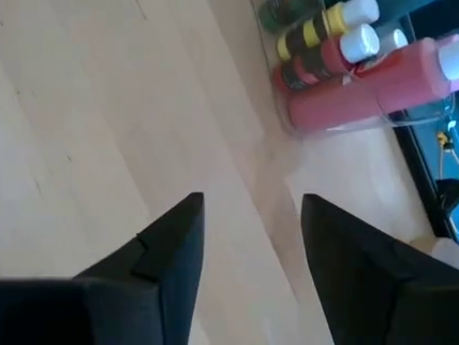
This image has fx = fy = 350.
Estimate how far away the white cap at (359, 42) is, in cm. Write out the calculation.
True size ~ 3.2 cm
Edges: (341, 51), (376, 36)
Size in pixels = sqrt((376 - 341)**2 + (51 - 36)**2) = 38 px
Distance = focal length * true size / size in pixels = 350 * 3.2 / 38 = 29.5 cm
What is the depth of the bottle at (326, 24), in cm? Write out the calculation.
True size ~ 9.6 cm
Edges: (277, 47), (376, 3)
Size in pixels = sqrt((376 - 277)**2 + (47 - 3)**2) = 108 px
Distance = focal length * true size / size in pixels = 350 * 9.6 / 108 = 31.1 cm
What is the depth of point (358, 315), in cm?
7.1
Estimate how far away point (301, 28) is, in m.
0.329
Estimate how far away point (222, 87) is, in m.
0.319
